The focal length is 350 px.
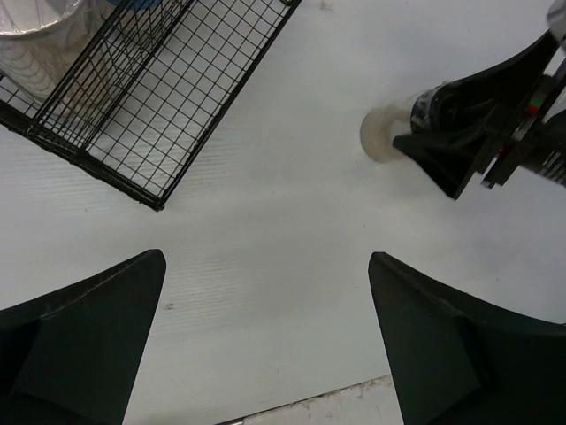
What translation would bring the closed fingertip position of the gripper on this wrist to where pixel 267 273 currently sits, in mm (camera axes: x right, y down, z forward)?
(-7, 42, 224)

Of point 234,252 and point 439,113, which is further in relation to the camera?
point 234,252

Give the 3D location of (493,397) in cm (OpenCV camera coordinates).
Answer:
(4.1, 3.4, 6.5)

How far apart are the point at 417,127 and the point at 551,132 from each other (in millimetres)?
101

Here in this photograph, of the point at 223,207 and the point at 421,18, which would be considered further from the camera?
the point at 421,18

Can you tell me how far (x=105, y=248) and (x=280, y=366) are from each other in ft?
0.734

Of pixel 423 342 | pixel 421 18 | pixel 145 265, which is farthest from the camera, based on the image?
pixel 421 18

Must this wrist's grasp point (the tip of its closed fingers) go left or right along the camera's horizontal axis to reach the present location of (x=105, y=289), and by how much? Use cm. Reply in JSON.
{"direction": "left", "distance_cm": 4.5}

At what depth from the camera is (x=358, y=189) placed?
0.403 m

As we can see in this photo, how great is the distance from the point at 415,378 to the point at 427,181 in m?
0.376

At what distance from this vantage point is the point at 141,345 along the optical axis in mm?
127

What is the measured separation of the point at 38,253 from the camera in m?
0.303

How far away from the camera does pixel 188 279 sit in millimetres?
348

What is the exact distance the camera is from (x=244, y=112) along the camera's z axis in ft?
1.163

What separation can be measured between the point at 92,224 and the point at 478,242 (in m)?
0.471

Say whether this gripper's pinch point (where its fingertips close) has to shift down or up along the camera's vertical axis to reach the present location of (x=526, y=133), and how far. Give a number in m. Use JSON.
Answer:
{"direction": "up", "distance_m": 0.074}

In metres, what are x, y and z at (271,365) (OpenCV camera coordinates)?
(-0.008, 0.163, 0.383)

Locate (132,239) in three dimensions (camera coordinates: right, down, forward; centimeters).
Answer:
(-14.0, 2.0, 32.8)

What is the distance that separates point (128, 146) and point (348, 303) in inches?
11.48

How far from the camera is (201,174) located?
0.345 m

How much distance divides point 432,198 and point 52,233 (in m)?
0.422

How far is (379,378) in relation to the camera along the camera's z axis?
43.1 cm

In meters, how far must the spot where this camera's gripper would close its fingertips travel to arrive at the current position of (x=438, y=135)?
0.215

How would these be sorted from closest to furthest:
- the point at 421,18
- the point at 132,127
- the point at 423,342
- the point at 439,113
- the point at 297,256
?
1. the point at 423,342
2. the point at 439,113
3. the point at 132,127
4. the point at 297,256
5. the point at 421,18

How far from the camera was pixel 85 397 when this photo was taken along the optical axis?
90mm

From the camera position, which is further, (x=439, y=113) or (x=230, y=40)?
(x=230, y=40)

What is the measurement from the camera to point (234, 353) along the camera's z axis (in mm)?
368
